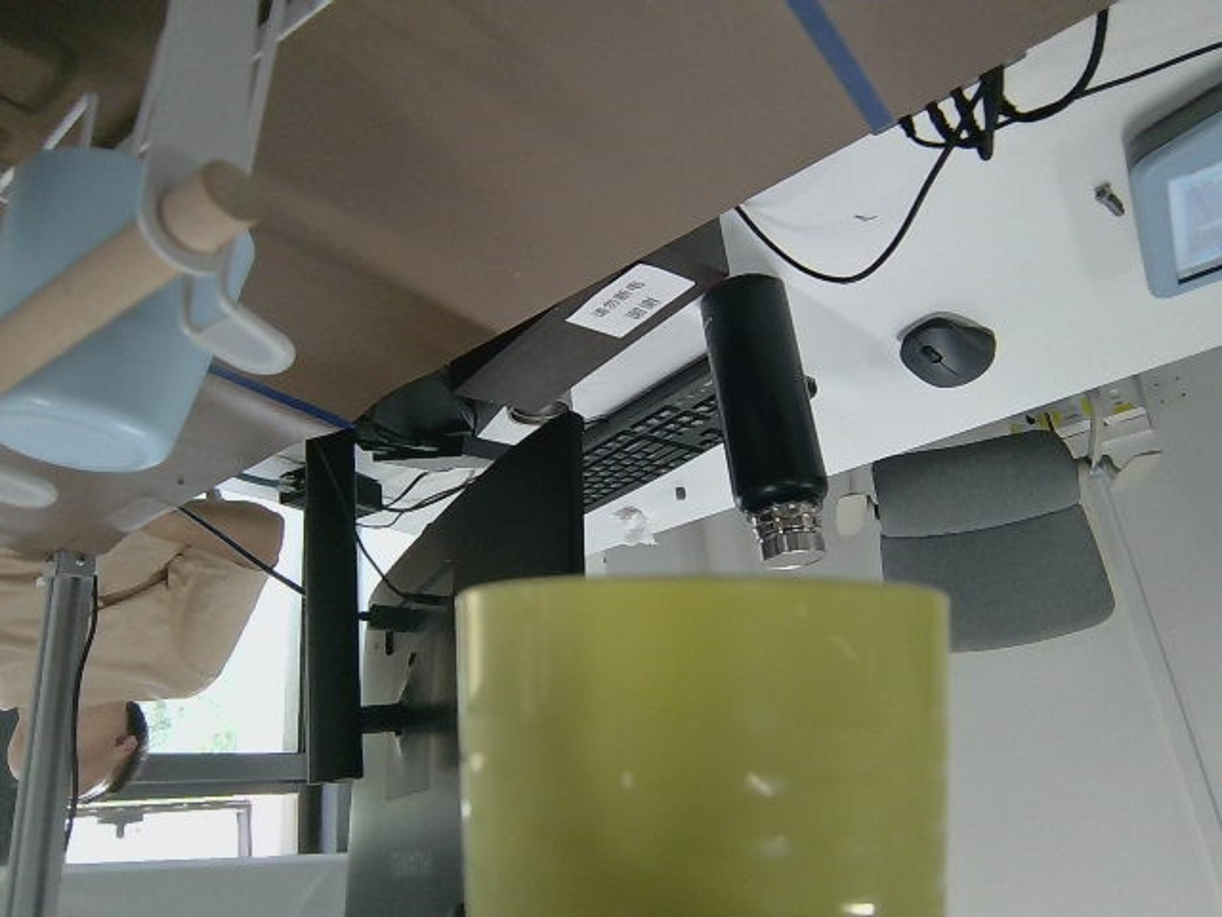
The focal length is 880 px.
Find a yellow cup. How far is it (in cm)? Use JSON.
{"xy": [690, 746], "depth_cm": 10.2}
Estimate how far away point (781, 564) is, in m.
0.65
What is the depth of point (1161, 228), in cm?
64.5
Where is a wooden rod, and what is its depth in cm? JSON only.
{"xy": [210, 209], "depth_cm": 16.6}
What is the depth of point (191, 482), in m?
0.70
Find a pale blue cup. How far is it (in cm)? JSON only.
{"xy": [107, 409], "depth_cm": 25.8}
